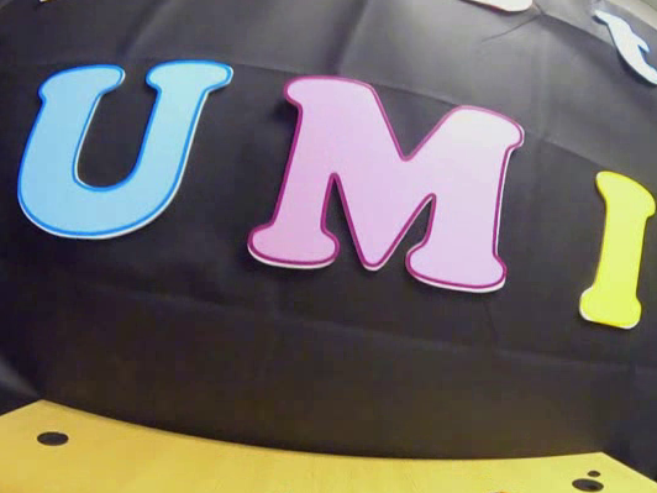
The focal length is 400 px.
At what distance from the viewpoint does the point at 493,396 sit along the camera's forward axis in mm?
542

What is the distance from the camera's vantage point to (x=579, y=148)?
574 millimetres

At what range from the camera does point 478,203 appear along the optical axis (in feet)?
1.785

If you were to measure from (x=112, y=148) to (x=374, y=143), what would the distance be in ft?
1.259

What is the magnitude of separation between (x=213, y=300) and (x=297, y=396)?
7.77 inches

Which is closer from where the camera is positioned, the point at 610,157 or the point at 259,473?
the point at 259,473

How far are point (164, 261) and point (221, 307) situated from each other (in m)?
0.111

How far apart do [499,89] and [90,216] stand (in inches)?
25.83

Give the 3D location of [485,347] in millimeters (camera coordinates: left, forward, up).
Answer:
(-231, 541, -166)

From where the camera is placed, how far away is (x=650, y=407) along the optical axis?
1.764ft

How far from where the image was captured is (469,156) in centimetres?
54.9

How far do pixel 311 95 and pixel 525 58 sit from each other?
39.1cm

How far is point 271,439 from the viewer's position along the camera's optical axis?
0.549 m

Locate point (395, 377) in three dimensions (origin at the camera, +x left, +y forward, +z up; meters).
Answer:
(-0.094, 0.542, -0.213)

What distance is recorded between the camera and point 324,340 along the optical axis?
0.541 m

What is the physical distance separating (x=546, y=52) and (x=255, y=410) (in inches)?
34.37

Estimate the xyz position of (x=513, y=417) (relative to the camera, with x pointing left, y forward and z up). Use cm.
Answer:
(-29.4, 54.1, -30.7)

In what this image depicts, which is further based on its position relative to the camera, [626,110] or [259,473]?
[626,110]

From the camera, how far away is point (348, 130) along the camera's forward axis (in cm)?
54.0

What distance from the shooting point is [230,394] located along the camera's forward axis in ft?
1.805
